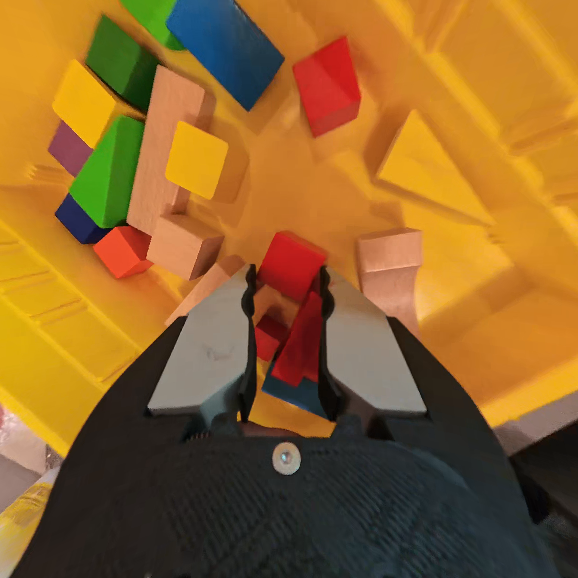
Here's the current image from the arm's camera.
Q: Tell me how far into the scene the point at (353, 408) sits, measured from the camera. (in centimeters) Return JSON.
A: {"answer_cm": 6.6}
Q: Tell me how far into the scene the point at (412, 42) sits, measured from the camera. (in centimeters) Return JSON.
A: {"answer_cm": 8.3}
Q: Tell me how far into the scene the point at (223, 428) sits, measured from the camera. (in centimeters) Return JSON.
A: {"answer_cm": 5.8}
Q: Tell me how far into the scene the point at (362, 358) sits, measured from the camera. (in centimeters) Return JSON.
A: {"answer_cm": 7.6}
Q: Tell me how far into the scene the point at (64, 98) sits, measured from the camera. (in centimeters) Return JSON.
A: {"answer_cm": 12.8}
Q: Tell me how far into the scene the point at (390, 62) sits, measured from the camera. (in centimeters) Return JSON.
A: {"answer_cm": 9.7}
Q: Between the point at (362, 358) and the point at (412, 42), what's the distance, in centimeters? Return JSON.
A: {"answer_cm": 10.9}
